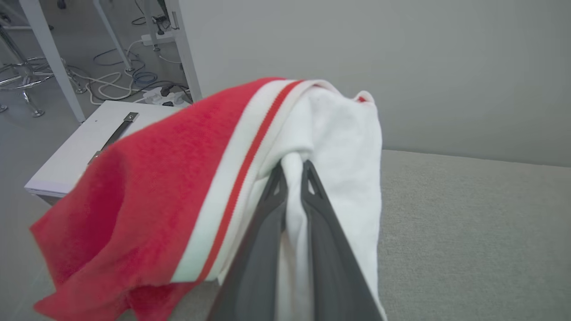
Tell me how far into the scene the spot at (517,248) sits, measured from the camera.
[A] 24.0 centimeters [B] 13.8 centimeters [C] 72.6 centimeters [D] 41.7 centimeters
A
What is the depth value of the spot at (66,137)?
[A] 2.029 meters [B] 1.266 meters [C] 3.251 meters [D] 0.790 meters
D
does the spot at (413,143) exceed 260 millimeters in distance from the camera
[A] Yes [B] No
A
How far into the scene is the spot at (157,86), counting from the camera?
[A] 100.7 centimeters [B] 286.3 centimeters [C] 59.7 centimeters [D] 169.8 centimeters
A
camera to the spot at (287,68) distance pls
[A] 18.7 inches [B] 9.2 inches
A
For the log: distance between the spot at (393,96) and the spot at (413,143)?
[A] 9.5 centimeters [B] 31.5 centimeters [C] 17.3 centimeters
C
